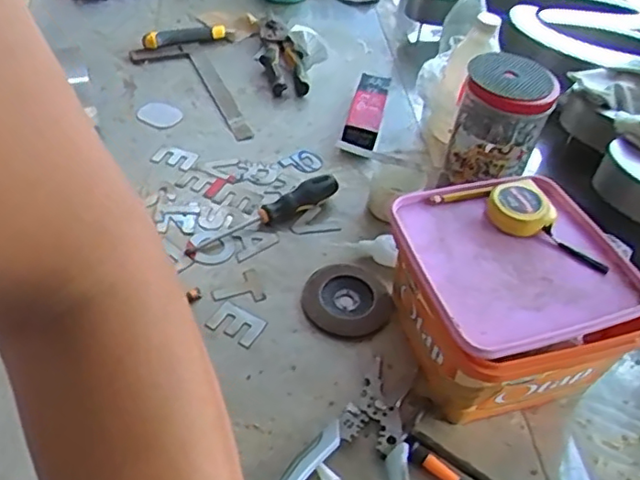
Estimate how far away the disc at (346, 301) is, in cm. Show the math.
Edges: (300, 301), (392, 301)
True size parallel to the image plane ≈ 10.0 cm
Apparent size = 392 − 300 = 92 px
Focal length ≈ 620 px
Depth = focal length × true size / apparent size = 620 × 10.0 / 92 = 67.4 cm
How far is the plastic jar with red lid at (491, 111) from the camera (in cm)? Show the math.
Edges: (514, 54), (483, 180)
True size parallel to the image plane ≈ 16.0 cm
Apparent size = √((514 − 483)² + (180 − 54)²) = 130 px
Depth = focal length × true size / apparent size = 620 × 16.0 / 130 = 76.3 cm
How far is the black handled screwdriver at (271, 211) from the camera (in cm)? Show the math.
Edges: (190, 255), (336, 178)
True size parallel to the image plane ≈ 19.5 cm
Apparent size = √((336 − 190)² + (255 − 178)²) = 165 px
Depth = focal length × true size / apparent size = 620 × 19.5 / 165 = 73.3 cm
